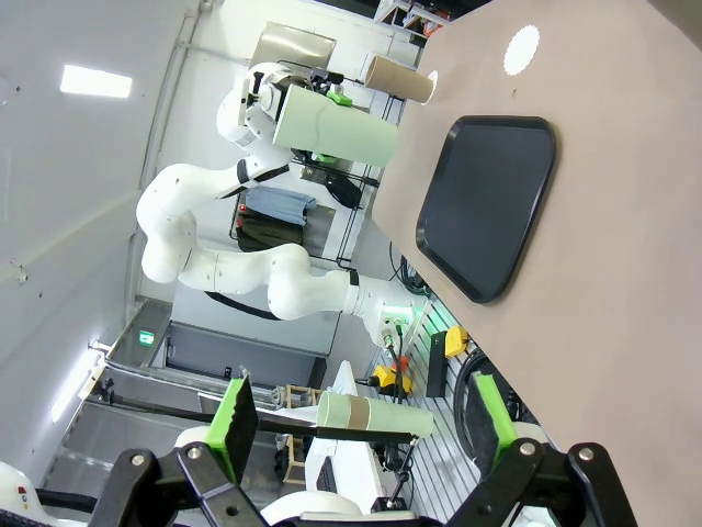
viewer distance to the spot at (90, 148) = 2.63m.
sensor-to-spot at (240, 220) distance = 3.96m.
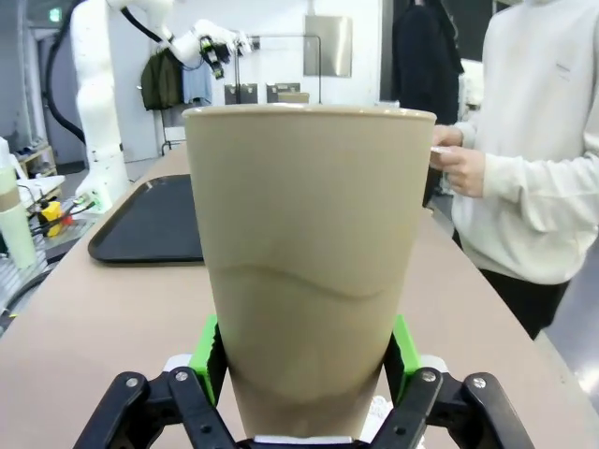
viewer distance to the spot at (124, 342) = 0.29m.
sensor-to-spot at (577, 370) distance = 1.17m.
